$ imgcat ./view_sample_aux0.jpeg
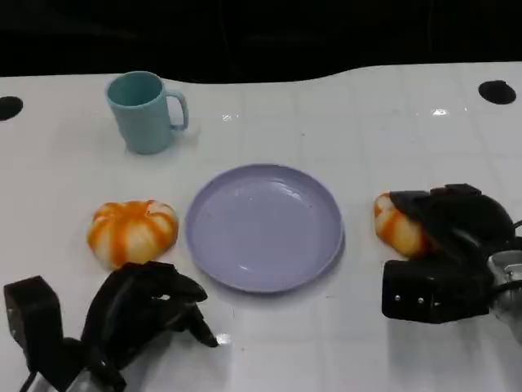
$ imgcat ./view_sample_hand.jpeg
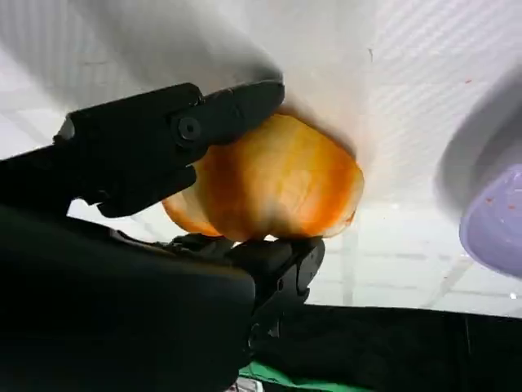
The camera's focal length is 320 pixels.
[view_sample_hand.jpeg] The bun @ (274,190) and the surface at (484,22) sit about 8.2 cm from each other.
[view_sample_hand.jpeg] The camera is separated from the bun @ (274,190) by 12.1 cm.
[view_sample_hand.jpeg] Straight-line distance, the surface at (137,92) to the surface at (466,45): 12.8 cm.
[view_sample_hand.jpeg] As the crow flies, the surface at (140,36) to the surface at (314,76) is 6.6 cm.
